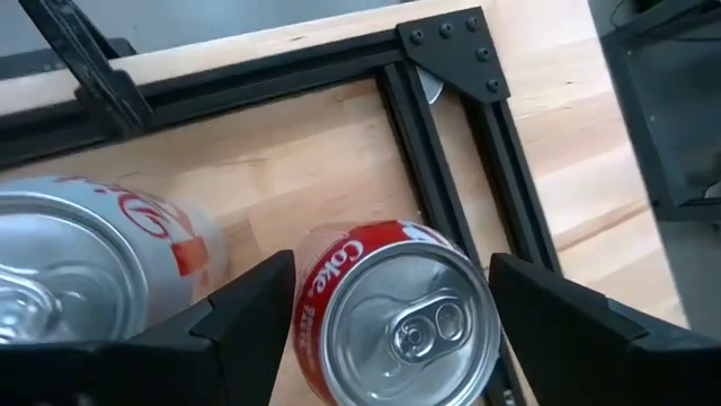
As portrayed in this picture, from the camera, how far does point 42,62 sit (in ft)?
0.617

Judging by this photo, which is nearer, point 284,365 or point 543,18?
point 284,365

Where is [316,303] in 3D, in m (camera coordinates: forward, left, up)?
(0.100, 0.014, -0.028)

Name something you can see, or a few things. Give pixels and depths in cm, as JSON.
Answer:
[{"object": "red can", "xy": [401, 321], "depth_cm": 10.2}, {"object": "silver can", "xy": [78, 281], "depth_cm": 8.3}]

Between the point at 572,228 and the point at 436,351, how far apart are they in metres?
0.205

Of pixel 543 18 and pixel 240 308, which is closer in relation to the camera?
pixel 240 308

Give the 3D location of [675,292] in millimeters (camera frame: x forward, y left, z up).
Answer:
(283, -241, -71)

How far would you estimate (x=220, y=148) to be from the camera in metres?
0.206

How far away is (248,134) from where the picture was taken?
0.689 feet

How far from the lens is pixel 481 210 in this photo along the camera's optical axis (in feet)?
0.804

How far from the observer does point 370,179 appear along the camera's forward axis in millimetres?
229

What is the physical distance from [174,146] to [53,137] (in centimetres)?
5.1

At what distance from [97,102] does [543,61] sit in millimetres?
275

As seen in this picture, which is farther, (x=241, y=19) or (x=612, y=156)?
(x=612, y=156)

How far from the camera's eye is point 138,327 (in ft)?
0.292

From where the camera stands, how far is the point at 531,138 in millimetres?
258

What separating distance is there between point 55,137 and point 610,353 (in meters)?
0.228

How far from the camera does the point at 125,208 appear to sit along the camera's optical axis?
3.69 inches
